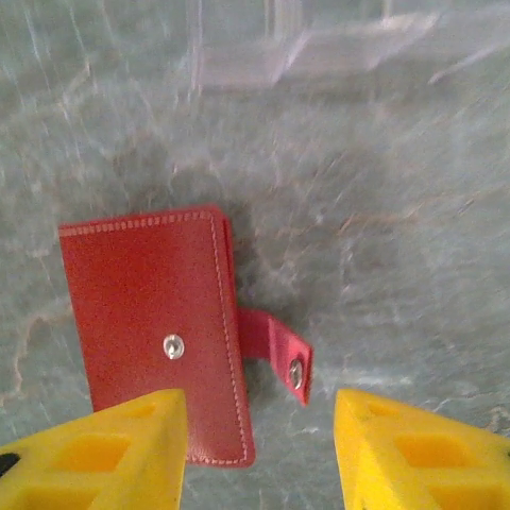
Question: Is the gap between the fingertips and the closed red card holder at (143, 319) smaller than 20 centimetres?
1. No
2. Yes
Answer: 2.

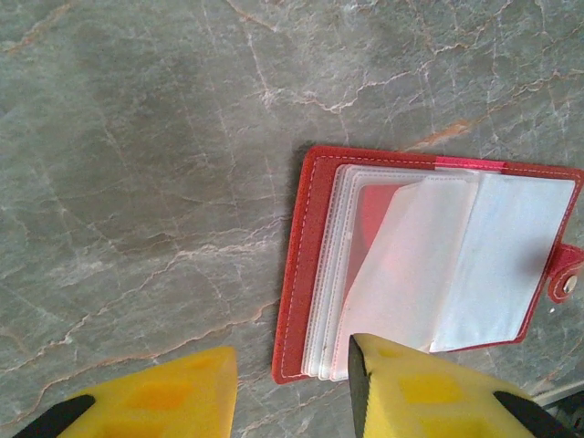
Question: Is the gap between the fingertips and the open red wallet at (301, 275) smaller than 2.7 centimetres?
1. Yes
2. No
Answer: 2.

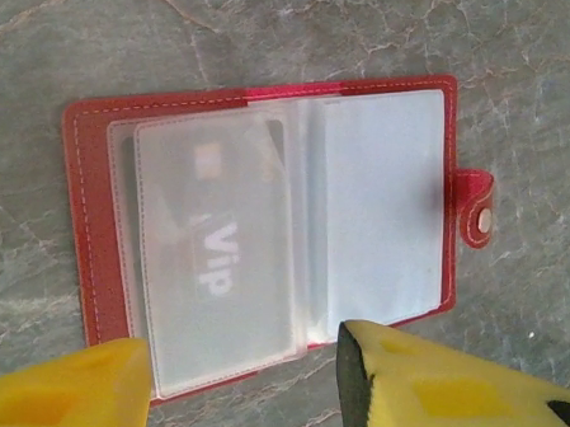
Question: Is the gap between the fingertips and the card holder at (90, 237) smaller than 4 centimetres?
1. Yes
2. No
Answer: 2.

